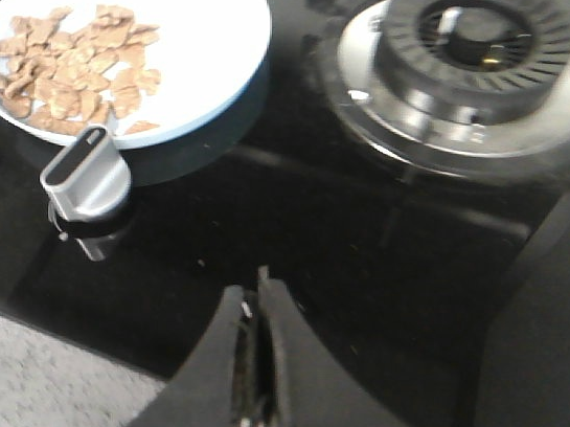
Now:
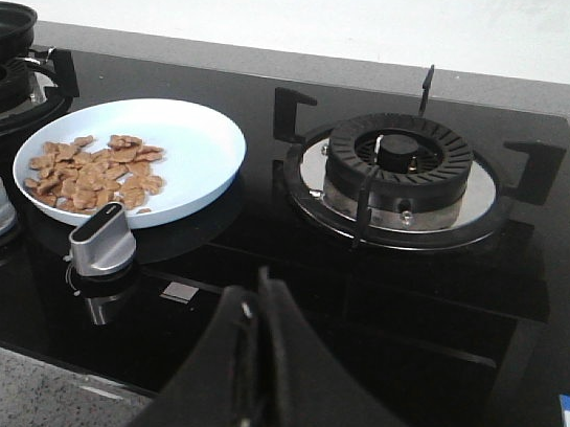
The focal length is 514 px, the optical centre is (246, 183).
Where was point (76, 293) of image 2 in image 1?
[62, 236]
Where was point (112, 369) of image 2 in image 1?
[106, 342]
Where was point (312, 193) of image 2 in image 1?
[354, 95]
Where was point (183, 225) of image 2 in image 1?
[189, 139]
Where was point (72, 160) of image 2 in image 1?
[47, 44]
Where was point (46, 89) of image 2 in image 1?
out of view
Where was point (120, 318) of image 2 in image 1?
[115, 272]
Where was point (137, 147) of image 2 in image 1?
[128, 24]
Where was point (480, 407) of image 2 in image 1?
[550, 408]
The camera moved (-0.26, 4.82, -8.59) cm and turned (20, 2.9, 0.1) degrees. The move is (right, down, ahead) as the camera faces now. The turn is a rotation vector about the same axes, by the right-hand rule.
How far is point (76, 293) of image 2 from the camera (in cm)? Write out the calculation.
Match in image 1: (62, 236)
Lens distortion: small
Without the rotation = (62, 236) rotated by (-20, -2.9, -0.1) degrees = (10, 436)
Parallax in y = 436 - 293 = 143 px
Pixels from centre = 436 - 183 = 253 px
Depth = (focal length × move down - pixels from centre × move ahead) / parallax = (514 × 4.82 - 253 × (-8.59)) / 143 = (2477.48 - (-2173.27)) / 143 = 4650.75 / 143 = 32.5 cm
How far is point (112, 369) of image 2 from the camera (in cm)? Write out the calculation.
Match in image 1: (106, 342)
Lens distortion: small
Without the rotation = (106, 342) rotated by (-20, -2.9, -0.1) degrees = (46, 579)
Parallax in y = 579 - 369 = 210 px
Pixels from centre = 579 - 183 = 396 px
Depth = (focal length × move down - pixels from centre × move ahead) / parallax = (514 × 4.82 - 396 × (-8.59)) / 210 = (2477.48 - (-3401.64)) / 210 = 5879.12 / 210 = 28.0 cm
